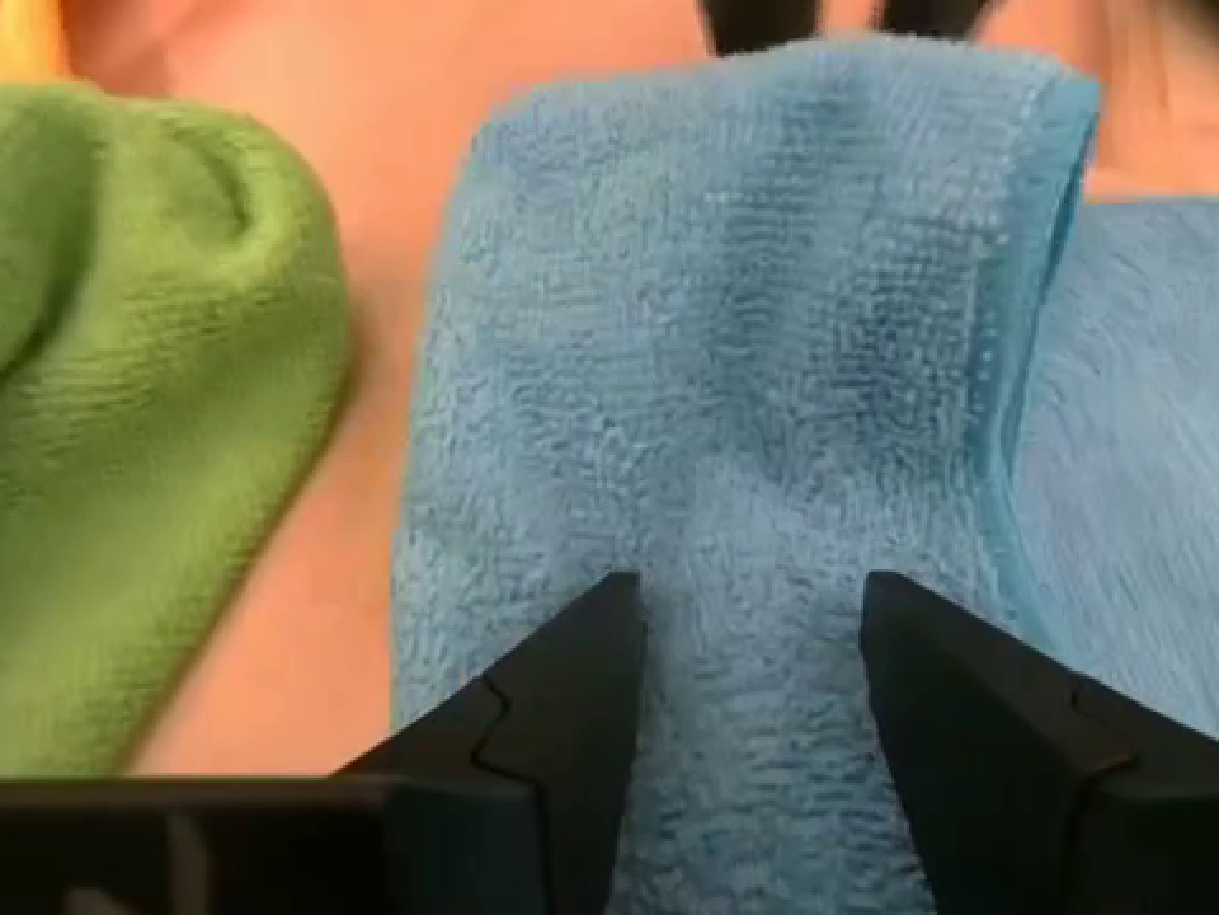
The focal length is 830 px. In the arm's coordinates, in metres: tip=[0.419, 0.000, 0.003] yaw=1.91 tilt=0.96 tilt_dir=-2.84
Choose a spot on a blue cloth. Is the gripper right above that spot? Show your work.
Blue cloth: at (719, 458)
Spot straight below the gripper: (767, 603)
Offset right in the picture ~ -0.007 m
Offset up in the picture ~ 0.018 m
Picture right, in the arm's axes = (cos(yaw), sin(yaw)) = (cos(1.91), sin(1.91)) = (-0.333, 0.943)
Picture up, in the arm's axes = (-sin(yaw), cos(yaw)) = (-0.943, -0.333)
Move = offset right * picture right + offset up * picture up = -0.007 * (-0.333, 0.943) + 0.018 * (-0.943, -0.333) = (-0.015, -0.013) m
Goal = tip + move = (0.419, 0.000) + (-0.015, -0.013) = (0.404, -0.013) m
Distance to move = sqrt((-0.015)**2 + (-0.013)**2) = 0.01985 m
Lined up (within 0.02 m)? 0.01985 < 0.02, so yes
